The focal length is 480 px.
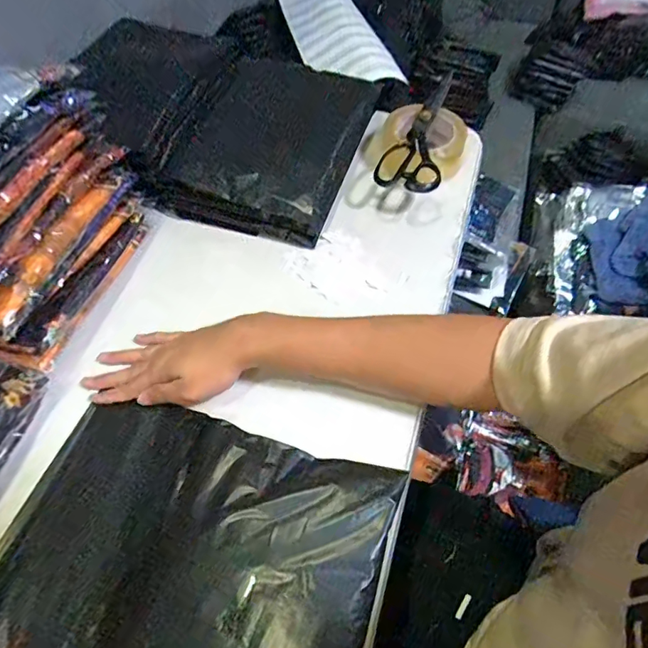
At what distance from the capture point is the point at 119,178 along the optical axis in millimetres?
568

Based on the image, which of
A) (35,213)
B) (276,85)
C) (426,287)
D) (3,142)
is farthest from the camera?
(276,85)

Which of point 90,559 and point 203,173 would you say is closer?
point 90,559

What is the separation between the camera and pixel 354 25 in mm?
1015

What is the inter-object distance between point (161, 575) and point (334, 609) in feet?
0.483

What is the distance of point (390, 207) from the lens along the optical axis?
0.639m

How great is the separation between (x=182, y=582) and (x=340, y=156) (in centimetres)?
50.0

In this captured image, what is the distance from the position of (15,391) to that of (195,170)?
0.314 m

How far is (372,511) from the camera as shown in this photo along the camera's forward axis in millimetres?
405

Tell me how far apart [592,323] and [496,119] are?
3.370 ft

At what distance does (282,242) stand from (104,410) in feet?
0.909

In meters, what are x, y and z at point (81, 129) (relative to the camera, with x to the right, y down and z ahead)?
(-0.249, -0.201, 0.513)

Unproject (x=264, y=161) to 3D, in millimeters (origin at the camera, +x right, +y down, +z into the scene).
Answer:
(-71, -200, 599)

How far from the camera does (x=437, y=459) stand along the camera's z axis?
99.3 cm

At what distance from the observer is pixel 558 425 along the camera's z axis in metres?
0.349

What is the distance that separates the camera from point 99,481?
45.3 cm

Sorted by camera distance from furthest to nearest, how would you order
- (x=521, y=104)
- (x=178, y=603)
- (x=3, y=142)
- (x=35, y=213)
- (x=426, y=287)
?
1. (x=521, y=104)
2. (x=426, y=287)
3. (x=35, y=213)
4. (x=3, y=142)
5. (x=178, y=603)

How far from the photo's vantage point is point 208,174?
59.7cm

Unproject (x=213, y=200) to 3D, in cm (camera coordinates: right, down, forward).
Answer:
(-13.6, -15.3, 60.8)

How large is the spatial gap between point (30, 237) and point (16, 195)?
1.59 inches

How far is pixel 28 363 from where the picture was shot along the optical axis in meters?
0.514

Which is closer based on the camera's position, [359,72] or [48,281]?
[48,281]
